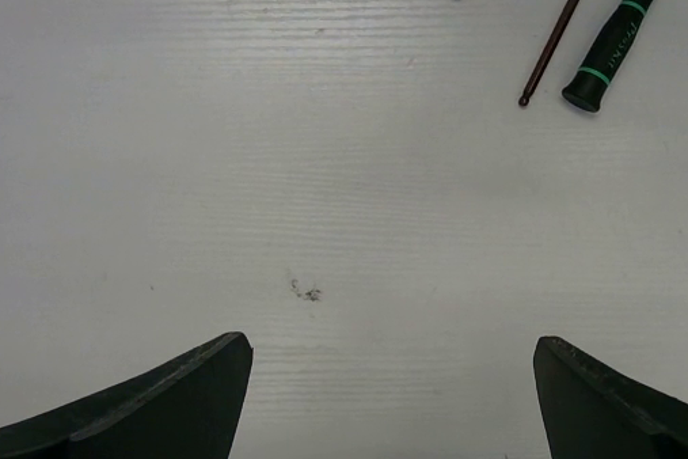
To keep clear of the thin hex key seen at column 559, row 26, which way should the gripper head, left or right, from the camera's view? Left
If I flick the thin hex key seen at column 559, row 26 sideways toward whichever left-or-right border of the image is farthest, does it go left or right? Left
